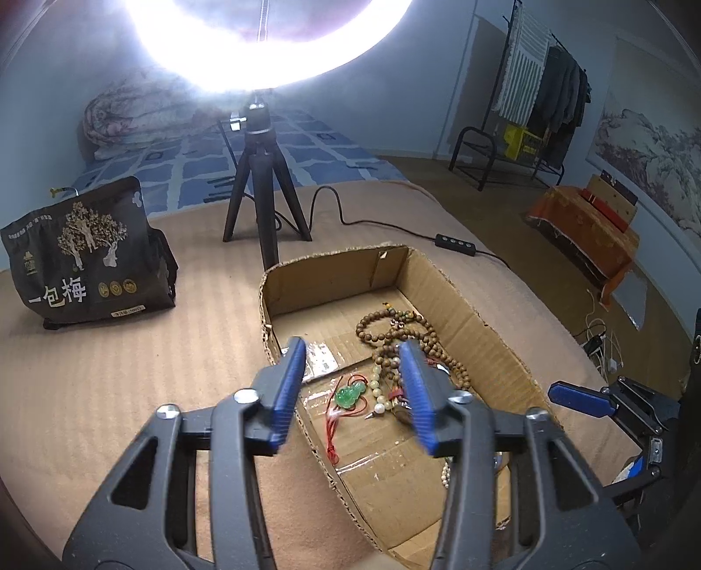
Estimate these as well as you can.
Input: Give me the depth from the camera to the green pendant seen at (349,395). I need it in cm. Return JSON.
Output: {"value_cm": 21.5}
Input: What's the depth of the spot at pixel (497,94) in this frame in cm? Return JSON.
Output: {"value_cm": 128.9}
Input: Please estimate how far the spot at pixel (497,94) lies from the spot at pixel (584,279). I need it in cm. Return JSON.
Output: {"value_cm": 128.4}
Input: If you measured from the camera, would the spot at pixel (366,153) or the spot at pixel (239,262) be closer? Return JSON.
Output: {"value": "spot at pixel (239,262)"}
